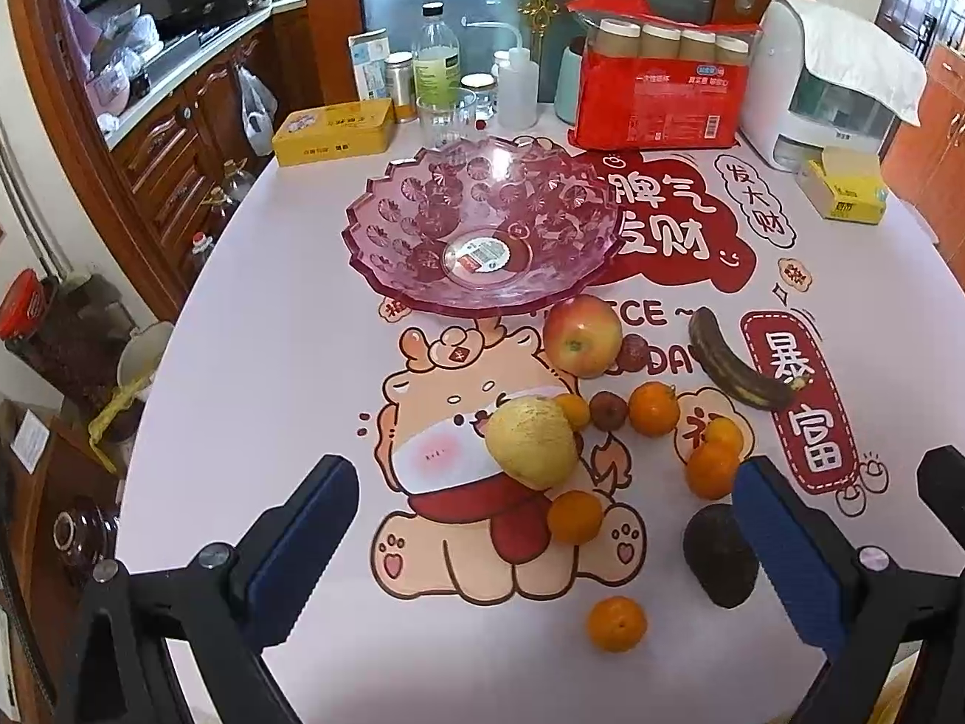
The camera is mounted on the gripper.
[request] Which border of the image, right or left, is nearer to the small dark-red round fruit at (634, 350)?
[reply] right
[request] Which way, left or right, is the correct direction to pan the camera to centre the small dark-red round fruit at (634, 350)?
[reply] right
